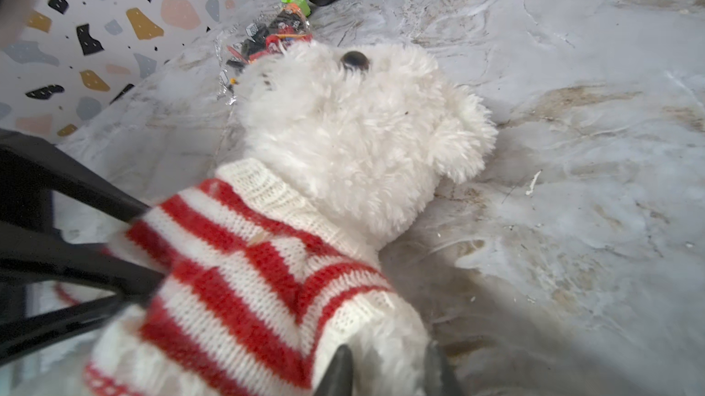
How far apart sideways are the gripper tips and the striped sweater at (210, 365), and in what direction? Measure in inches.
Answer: left: 2.1 in
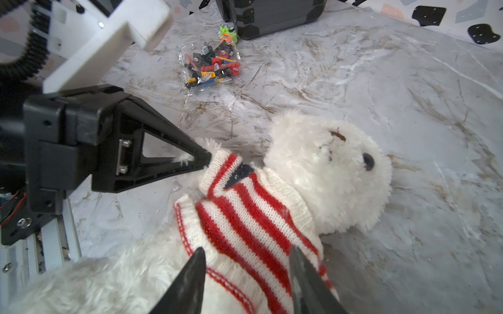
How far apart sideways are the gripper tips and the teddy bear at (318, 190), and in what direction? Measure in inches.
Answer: right: 2.4 in
